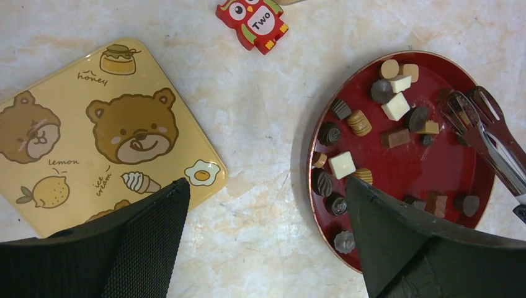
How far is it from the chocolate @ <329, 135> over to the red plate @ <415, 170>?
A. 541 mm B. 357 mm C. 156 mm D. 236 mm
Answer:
C.
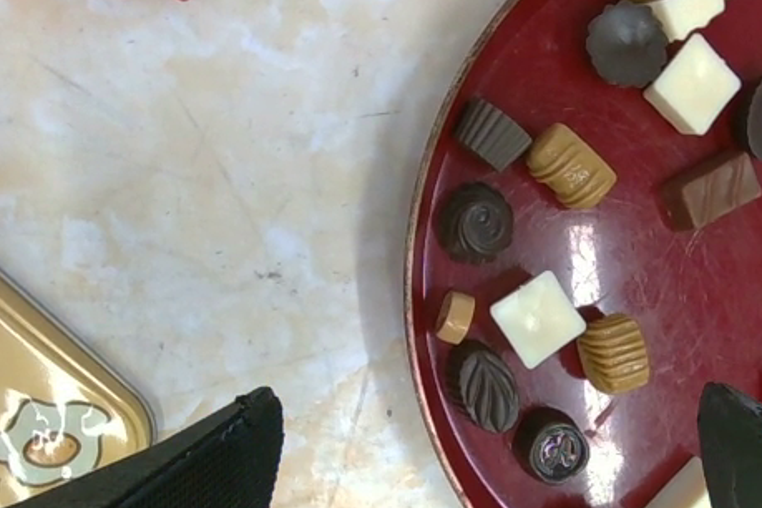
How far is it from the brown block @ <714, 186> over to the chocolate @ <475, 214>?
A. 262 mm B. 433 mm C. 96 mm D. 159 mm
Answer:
C.
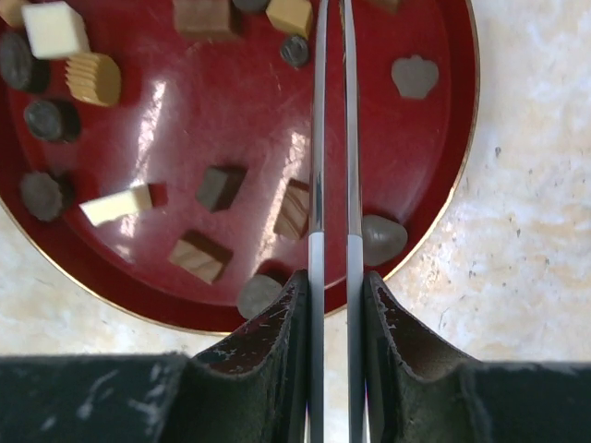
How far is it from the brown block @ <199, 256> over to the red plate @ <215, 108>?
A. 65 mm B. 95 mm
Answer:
B.
